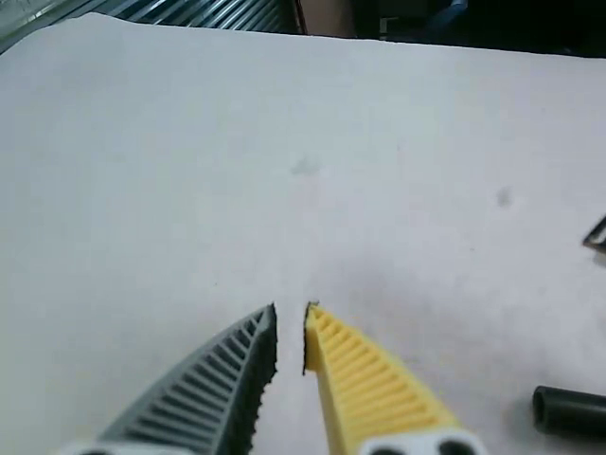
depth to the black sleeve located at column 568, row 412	16.2 centimetres
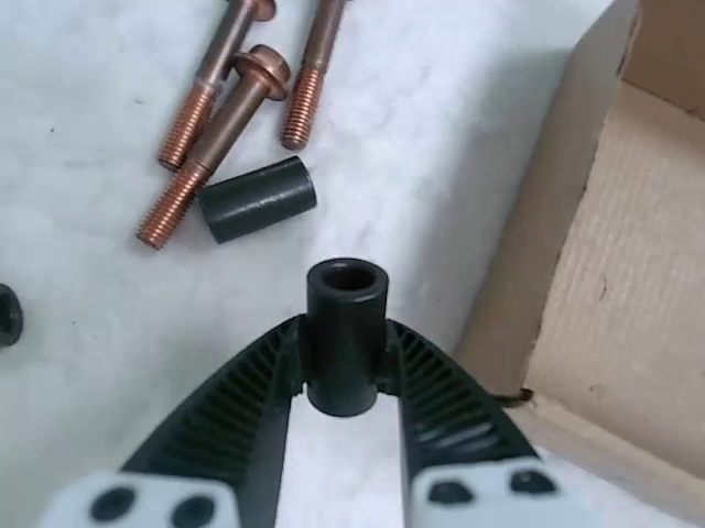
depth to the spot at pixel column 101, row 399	14.8 centimetres
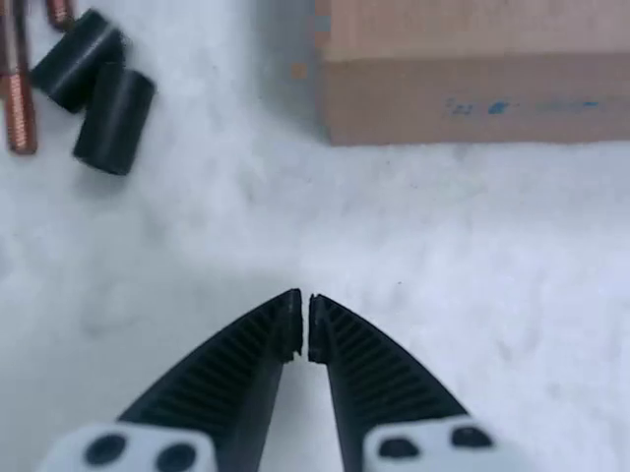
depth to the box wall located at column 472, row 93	13.0 centimetres
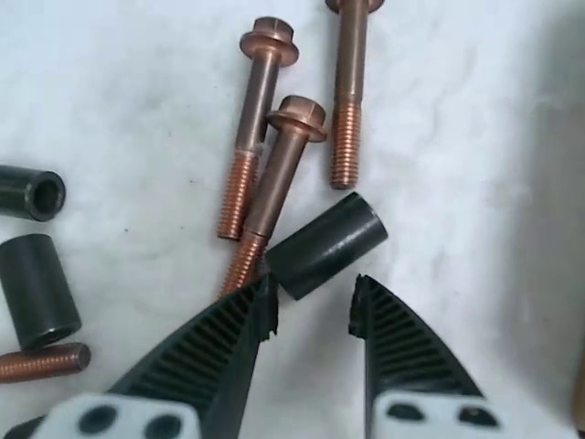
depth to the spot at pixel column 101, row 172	16.3 centimetres
